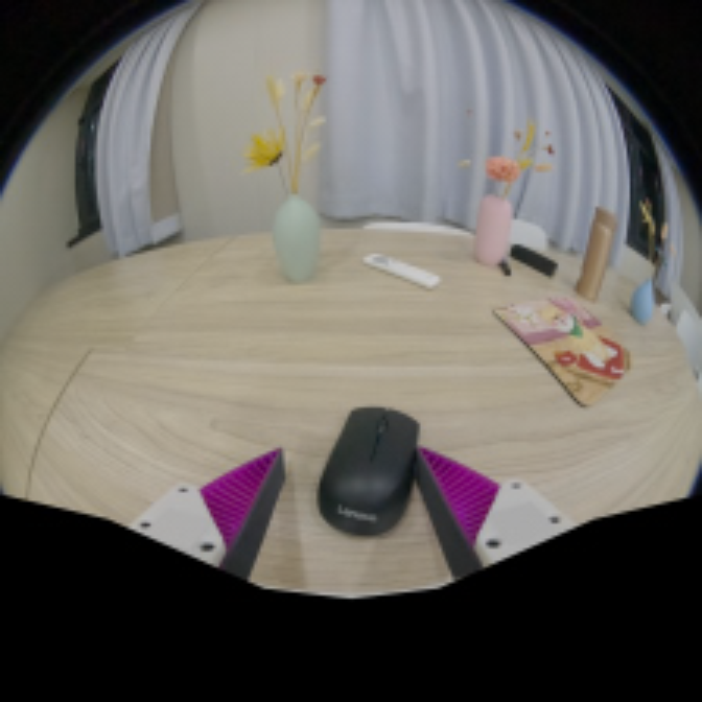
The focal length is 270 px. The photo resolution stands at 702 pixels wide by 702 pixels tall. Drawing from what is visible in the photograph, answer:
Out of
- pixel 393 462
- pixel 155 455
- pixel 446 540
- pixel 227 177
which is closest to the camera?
pixel 446 540

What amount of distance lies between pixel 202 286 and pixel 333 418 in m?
0.362

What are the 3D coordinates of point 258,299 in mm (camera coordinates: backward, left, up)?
(-384, 137, 75)

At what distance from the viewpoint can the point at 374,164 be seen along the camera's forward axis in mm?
850

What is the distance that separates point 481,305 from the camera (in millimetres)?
374

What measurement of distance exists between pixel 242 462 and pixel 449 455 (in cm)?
16.4

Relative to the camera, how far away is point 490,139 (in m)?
0.736

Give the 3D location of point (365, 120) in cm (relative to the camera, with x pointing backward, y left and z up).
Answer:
(-71.8, -4.9, 82.1)

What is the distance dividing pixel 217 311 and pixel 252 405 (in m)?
0.192

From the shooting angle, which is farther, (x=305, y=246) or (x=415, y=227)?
(x=415, y=227)

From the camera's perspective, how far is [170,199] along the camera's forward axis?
835 mm

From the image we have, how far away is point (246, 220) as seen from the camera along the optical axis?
3.302ft

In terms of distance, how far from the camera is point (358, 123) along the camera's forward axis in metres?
0.716

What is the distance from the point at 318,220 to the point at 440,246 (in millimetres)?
329

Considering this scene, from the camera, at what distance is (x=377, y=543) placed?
0.479 ft

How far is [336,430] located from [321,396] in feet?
0.132

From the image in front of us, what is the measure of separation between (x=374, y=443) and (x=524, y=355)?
0.772 feet

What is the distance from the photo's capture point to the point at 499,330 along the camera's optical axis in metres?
0.327

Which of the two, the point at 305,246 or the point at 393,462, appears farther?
the point at 305,246

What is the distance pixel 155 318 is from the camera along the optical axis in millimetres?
355

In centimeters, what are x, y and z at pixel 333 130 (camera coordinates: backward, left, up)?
(-71.7, 6.1, 76.1)

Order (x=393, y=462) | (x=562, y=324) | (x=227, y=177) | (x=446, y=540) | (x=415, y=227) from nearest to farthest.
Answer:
(x=446, y=540), (x=393, y=462), (x=562, y=324), (x=415, y=227), (x=227, y=177)

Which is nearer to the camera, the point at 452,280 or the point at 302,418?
the point at 302,418
